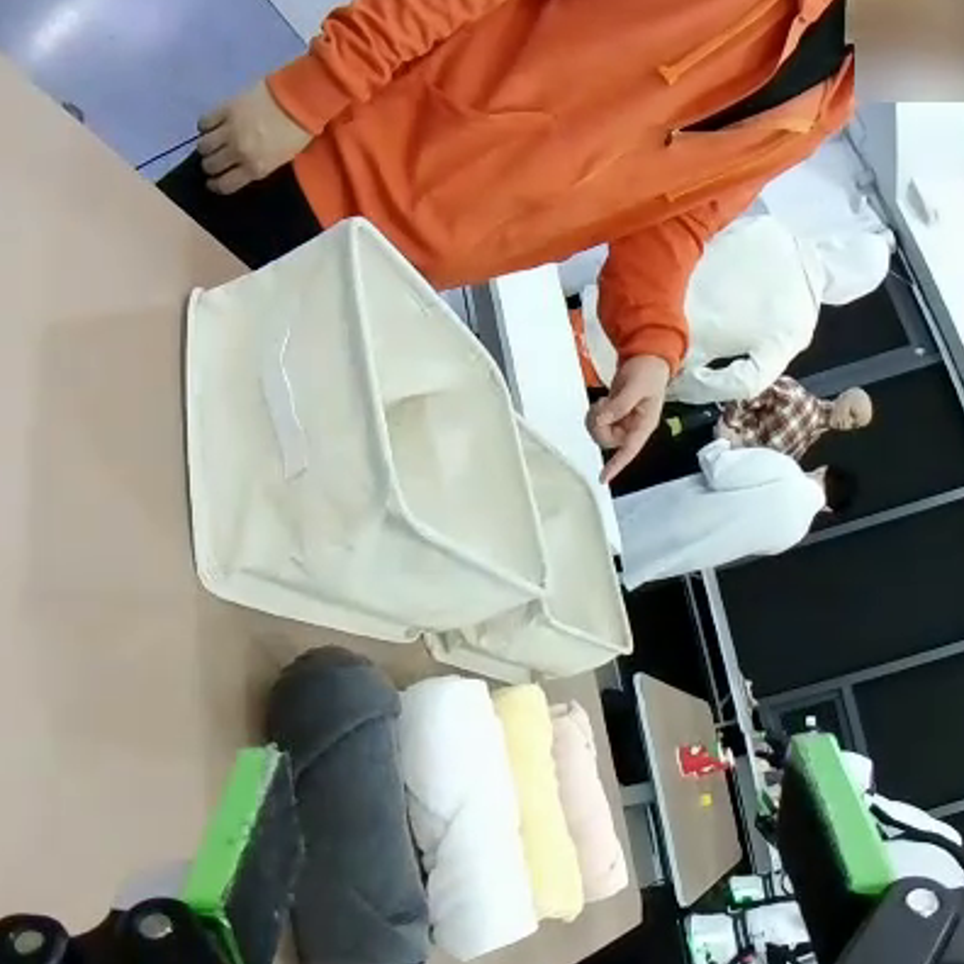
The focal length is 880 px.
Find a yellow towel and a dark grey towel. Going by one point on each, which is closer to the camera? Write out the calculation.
Yellow towel: at (531, 741), depth ~ 76.3 cm
Dark grey towel: at (359, 911), depth ~ 45.0 cm
Comparison: 45.0 < 76.3
Closer to the camera: dark grey towel
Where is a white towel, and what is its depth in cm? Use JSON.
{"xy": [461, 789], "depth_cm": 62.3}
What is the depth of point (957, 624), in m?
3.98
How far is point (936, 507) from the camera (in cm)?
418.4
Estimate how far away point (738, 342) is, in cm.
213.9
